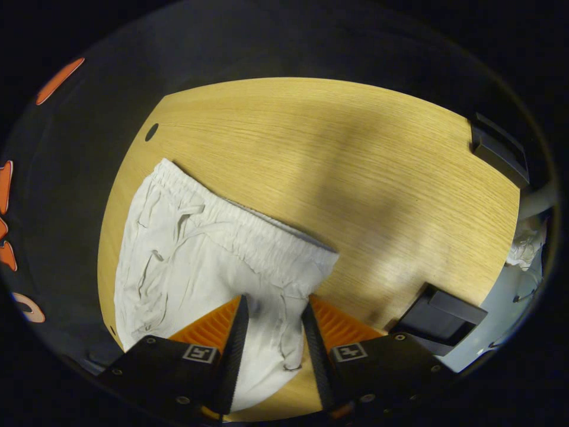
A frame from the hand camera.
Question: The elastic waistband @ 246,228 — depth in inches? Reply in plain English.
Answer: Roughly 6.4 inches from the viewpoint.

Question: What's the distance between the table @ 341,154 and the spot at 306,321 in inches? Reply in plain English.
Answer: Estimated: 5.9 inches.

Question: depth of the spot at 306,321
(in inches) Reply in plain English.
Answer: 4.4 inches from the camera.

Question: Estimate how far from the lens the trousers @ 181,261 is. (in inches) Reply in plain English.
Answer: Its depth is about 7.5 inches.

